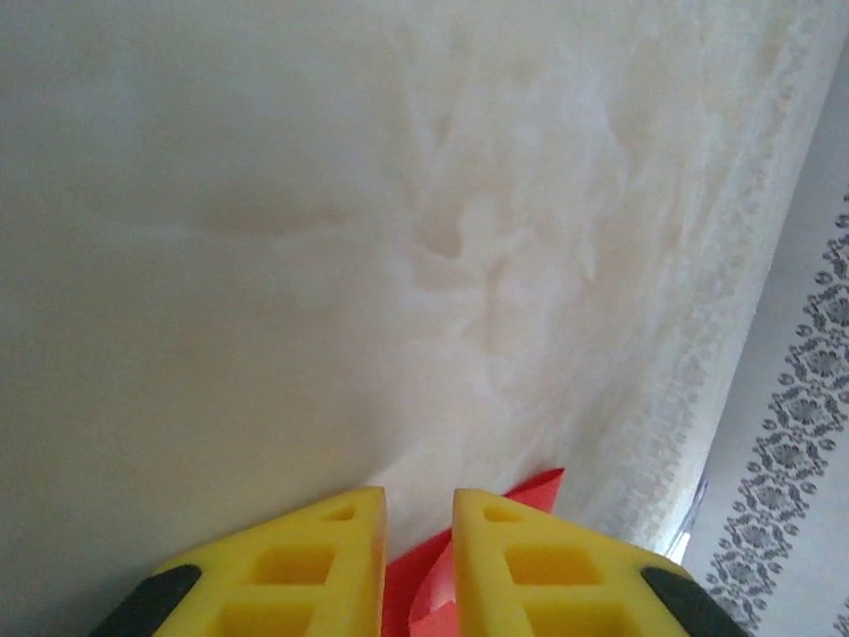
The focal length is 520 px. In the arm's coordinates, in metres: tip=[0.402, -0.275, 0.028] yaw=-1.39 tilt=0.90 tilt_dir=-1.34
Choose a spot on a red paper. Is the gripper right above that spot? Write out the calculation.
Red paper: pixel (419, 597)
Spot straight below the gripper: (382, 491)
Gap right in the image ≈ 0.010 m
Gap up in the image ≈ -0.038 m
Image right, in the arm's axes = (cos(yaw), sin(yaw)) = (cos(-1.39), sin(-1.39)) = (0.180, -0.984)
Image up, in the arm's axes = (-sin(yaw), cos(yaw)) = (0.984, 0.180)
Move = gap right × image right + gap up × image up = 0.010 × (0.180, -0.984) + (-0.038) × (0.984, 0.180) = (-0.036, -0.017) m
Target = tip + move = (0.402, -0.275) + (-0.036, -0.017) = (0.366, -0.292) m
Distance to move = √((-0.036)² + (-0.017)²) = 0.040 m
Lined up (within 0.02 m)? 0.040 ≥ 0.02, so no
